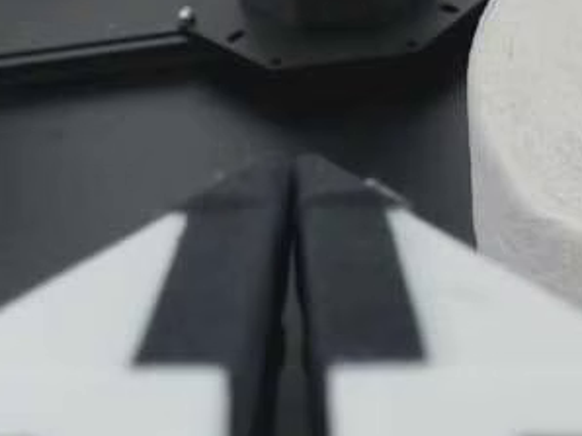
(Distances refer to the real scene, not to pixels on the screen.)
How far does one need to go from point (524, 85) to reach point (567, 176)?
0.033 meters

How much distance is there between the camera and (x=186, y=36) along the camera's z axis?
812mm

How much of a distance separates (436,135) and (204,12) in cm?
19.8

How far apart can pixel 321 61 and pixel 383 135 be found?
0.236 feet

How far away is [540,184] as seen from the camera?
0.258 meters

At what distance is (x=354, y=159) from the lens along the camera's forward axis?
2.315ft

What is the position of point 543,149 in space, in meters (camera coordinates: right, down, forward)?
(0.054, -0.015, 0.265)

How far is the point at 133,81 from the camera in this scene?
2.610 feet

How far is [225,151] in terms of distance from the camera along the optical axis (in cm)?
72.8

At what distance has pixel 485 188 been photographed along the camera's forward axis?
0.900ft

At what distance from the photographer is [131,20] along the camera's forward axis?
860mm

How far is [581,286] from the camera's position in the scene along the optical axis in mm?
255

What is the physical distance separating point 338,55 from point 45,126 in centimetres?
18.7

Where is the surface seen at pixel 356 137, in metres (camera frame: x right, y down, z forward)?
(0.038, -0.046, 0.721)

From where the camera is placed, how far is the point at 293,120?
743 mm

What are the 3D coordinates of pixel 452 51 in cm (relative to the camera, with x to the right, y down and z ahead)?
(10.1, -10.4, 78.0)
